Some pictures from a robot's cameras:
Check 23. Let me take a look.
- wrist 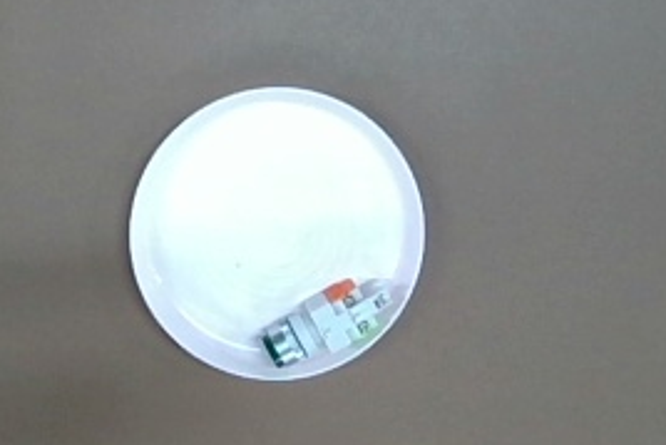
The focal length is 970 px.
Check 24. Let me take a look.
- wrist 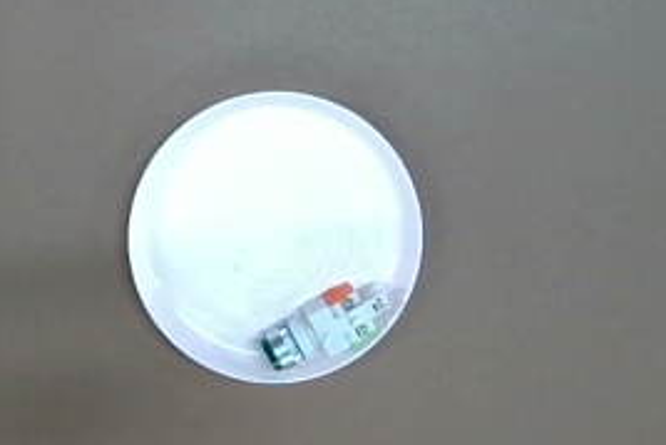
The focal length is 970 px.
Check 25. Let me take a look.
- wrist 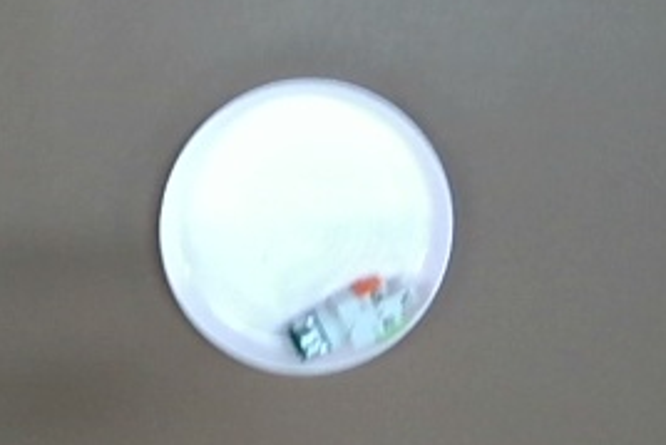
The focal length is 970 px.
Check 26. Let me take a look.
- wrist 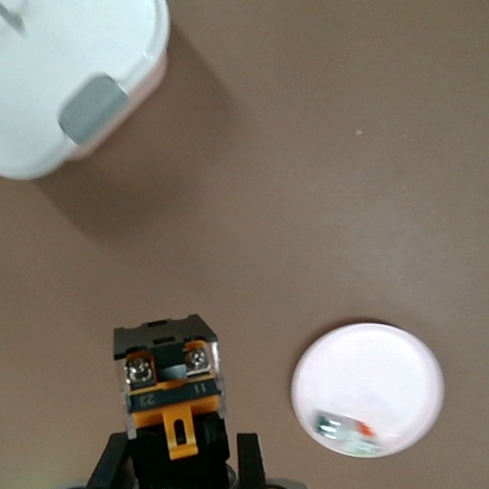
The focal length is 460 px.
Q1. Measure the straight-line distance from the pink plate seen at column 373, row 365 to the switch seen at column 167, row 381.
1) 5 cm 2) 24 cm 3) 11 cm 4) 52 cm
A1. 4)

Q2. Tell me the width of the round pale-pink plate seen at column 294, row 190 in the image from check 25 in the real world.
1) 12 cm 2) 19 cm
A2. 2)

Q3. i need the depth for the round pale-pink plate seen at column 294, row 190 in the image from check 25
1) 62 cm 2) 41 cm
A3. 1)

